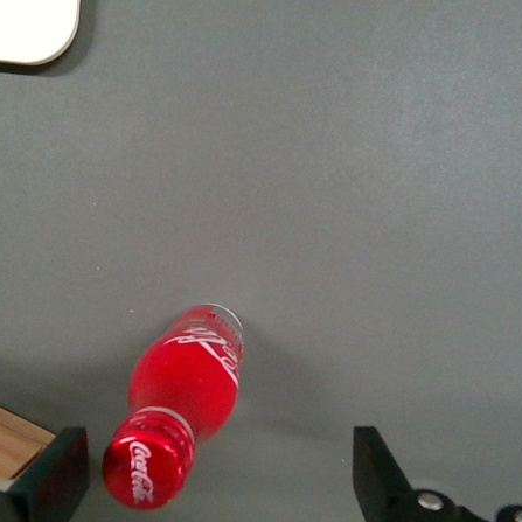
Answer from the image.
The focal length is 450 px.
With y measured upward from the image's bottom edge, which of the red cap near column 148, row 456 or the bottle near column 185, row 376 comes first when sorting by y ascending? the red cap
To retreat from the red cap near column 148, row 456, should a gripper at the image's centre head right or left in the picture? right
